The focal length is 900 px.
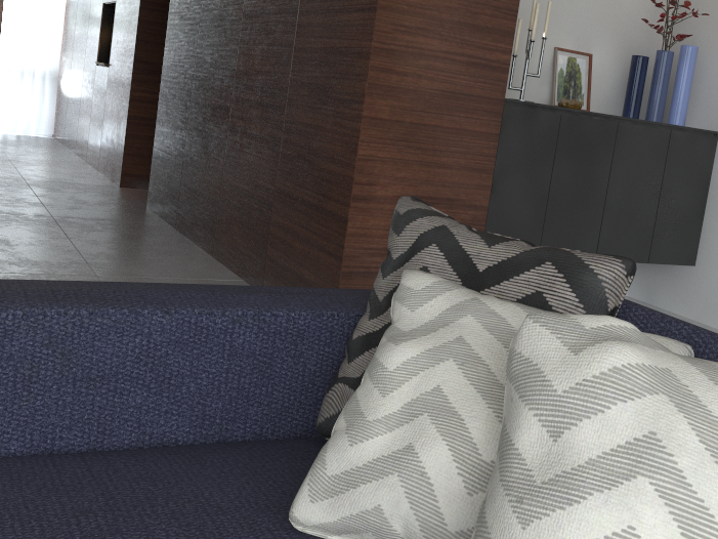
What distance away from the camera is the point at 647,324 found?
48.8 inches

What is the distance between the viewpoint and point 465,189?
10.5 feet

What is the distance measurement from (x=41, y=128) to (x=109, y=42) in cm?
224

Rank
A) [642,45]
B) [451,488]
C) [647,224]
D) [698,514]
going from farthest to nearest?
1. [642,45]
2. [647,224]
3. [451,488]
4. [698,514]

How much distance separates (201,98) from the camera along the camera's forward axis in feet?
15.2

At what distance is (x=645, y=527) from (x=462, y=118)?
2.43m

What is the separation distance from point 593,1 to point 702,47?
0.53m

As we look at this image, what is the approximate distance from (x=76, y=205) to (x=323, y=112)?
99.6 inches

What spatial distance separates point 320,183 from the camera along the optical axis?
325 centimetres

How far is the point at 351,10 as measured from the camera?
3068 millimetres

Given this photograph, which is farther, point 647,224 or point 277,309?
point 647,224

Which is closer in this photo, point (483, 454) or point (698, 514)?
point (698, 514)

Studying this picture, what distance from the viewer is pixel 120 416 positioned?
1338 millimetres

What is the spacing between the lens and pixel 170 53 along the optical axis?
5249mm

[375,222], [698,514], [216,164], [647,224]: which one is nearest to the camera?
[698,514]

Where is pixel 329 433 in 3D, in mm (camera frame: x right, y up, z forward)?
(-44, -249, 1404)

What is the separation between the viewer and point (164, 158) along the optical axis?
206 inches

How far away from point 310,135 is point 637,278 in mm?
1783

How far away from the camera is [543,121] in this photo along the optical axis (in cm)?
333

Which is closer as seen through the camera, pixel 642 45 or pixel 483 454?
pixel 483 454

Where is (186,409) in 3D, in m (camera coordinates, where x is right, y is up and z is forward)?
(-0.26, -0.21, 1.38)

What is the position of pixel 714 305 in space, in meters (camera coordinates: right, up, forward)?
(1.50, -0.15, 3.77)

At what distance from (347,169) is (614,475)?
2.28 meters
